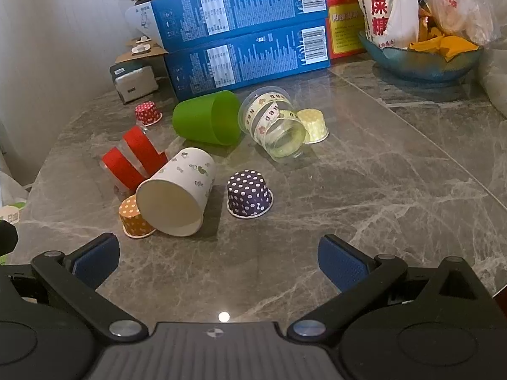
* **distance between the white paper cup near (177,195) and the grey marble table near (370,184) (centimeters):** 20
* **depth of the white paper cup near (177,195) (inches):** 11
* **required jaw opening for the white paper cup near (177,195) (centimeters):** 6
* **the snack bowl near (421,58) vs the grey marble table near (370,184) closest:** grey marble table
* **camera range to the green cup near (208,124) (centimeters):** 39
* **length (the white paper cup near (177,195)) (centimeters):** 9
